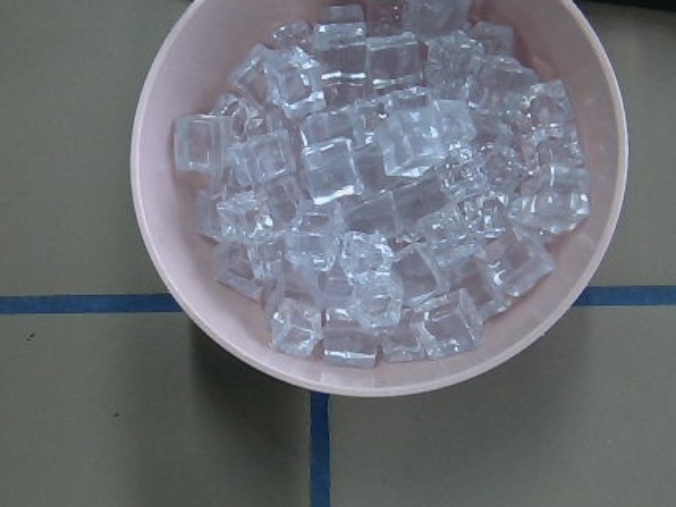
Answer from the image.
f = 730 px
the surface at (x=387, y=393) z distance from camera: 11 in.
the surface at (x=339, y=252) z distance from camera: 13 in.
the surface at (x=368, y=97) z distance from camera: 14 in.
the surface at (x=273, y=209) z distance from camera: 13 in.
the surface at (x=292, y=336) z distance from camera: 13 in.
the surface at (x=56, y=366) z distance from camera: 15 in.
